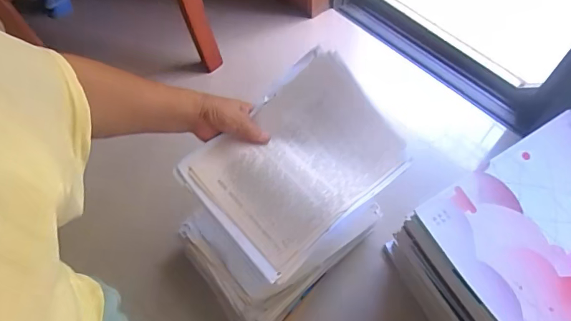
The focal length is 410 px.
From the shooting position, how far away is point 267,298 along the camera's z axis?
671 mm

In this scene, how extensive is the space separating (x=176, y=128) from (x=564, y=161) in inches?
21.20

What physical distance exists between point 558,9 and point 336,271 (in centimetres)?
160.0

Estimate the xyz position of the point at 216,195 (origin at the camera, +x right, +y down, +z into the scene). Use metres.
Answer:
(-0.096, 0.049, 0.573)

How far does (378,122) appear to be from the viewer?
2.088ft

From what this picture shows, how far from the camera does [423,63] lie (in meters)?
1.032

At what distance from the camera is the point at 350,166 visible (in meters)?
0.613

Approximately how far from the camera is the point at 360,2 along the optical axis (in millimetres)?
1112

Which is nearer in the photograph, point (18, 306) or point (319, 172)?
point (18, 306)

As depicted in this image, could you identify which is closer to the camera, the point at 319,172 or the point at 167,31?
the point at 319,172

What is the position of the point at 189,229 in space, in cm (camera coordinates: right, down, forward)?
(-17.3, 12.4, 74.3)

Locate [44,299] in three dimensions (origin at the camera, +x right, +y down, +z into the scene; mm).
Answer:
(-135, 78, 232)

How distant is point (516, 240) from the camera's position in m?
0.517

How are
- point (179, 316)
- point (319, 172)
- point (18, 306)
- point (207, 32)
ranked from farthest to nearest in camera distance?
point (207, 32) > point (179, 316) > point (319, 172) > point (18, 306)

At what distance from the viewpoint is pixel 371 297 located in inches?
28.60

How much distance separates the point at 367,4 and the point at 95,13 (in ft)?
2.855

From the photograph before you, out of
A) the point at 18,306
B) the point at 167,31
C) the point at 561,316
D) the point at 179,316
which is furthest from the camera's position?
the point at 167,31

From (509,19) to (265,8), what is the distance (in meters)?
1.145

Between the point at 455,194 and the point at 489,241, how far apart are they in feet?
0.229

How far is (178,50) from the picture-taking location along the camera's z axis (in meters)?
1.345

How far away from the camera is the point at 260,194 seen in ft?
1.866

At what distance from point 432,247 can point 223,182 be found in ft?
0.967

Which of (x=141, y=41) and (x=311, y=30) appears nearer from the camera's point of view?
(x=311, y=30)
